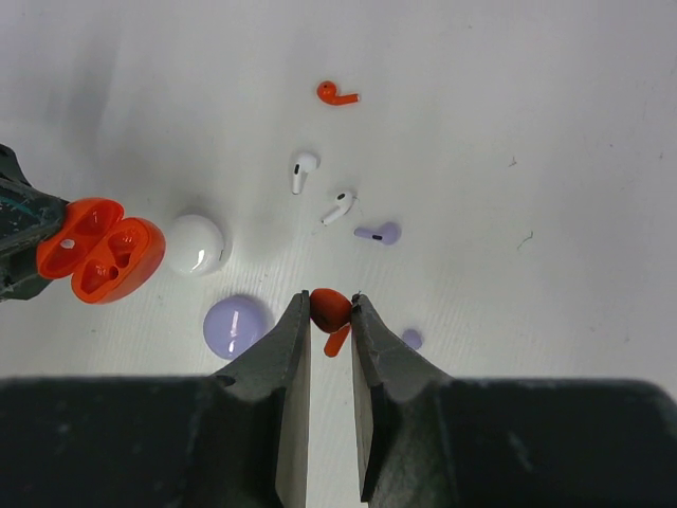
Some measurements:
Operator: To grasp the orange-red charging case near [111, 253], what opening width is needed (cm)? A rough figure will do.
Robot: About 4 centimetres
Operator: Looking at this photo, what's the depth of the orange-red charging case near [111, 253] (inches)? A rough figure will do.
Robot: About 7 inches
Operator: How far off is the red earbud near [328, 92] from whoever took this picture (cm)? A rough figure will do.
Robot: About 31 centimetres
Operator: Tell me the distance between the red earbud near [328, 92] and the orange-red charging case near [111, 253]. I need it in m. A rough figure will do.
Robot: About 0.20 metres
